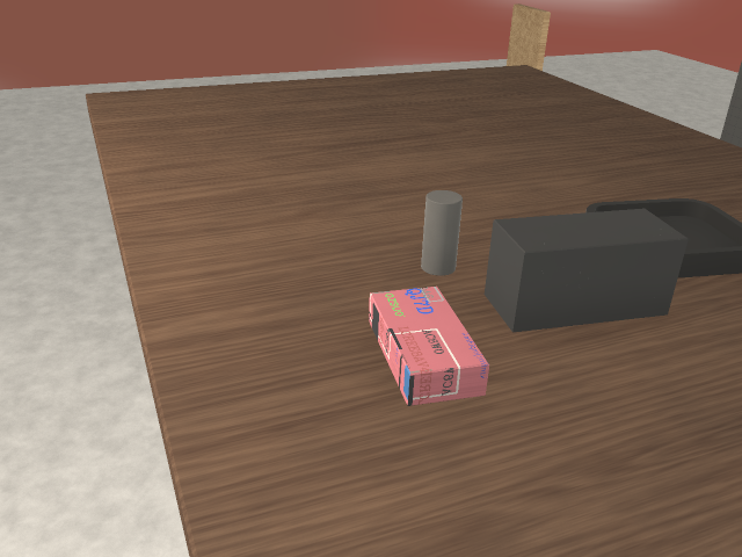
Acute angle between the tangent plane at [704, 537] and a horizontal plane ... 0 deg
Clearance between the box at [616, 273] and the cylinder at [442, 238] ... 40 millimeters
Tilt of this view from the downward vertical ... 61 deg
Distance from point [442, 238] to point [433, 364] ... 162 millimeters
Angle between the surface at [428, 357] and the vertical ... 90 deg
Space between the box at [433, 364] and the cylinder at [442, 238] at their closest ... 62 millimeters
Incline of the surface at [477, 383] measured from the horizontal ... 90 deg
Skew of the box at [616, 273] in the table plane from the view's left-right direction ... 14 deg
